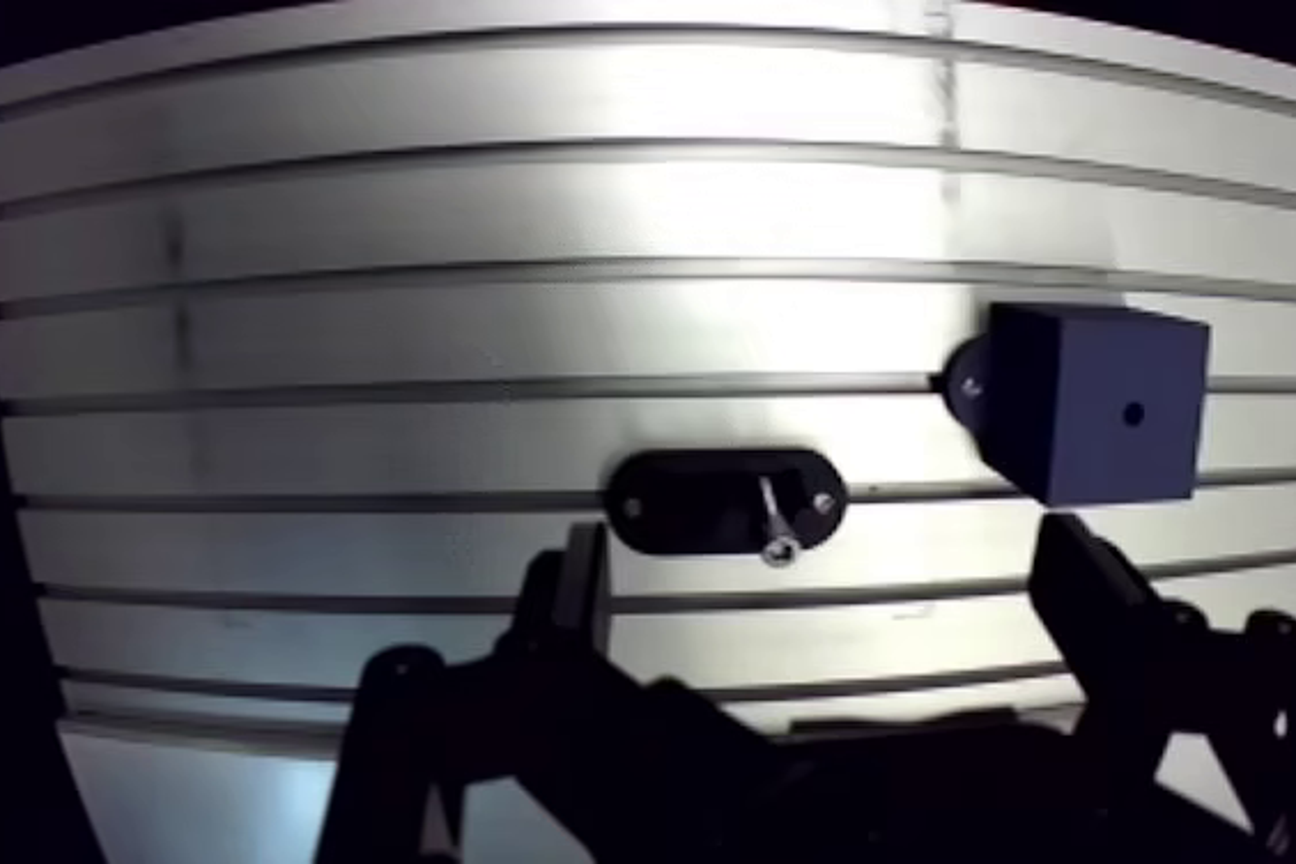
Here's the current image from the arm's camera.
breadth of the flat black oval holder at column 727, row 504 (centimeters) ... 4
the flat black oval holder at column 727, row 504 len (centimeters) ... 11
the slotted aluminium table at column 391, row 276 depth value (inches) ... 14
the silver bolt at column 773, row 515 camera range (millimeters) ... 363
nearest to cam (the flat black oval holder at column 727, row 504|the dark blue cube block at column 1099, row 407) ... dark blue cube block
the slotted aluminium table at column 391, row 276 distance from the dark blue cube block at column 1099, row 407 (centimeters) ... 29
